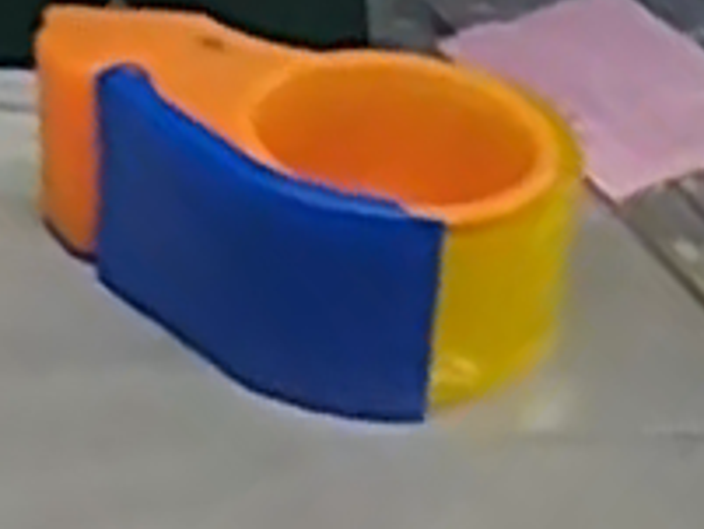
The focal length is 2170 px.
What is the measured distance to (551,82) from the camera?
25.70 inches

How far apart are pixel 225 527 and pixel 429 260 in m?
0.08

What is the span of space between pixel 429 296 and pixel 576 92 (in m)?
0.16

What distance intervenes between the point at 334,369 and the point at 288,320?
1.6 centimetres

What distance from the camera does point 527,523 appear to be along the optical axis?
0.50 m

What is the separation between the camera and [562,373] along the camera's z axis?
1.783 feet

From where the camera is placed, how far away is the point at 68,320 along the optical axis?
0.56 m

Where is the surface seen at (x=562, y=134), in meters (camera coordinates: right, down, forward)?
(0.053, -0.032, 0.553)

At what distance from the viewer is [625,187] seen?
60.1 cm

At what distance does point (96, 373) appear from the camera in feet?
1.79

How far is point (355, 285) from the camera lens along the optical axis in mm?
513

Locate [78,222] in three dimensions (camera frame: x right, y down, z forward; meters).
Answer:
(-0.073, -0.011, 0.578)

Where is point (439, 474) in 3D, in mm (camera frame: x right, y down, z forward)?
(21, 50, 512)

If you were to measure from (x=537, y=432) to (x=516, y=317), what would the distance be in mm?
38

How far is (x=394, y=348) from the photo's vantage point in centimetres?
51.5

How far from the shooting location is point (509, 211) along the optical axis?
519 mm

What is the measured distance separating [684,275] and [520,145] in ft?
0.21
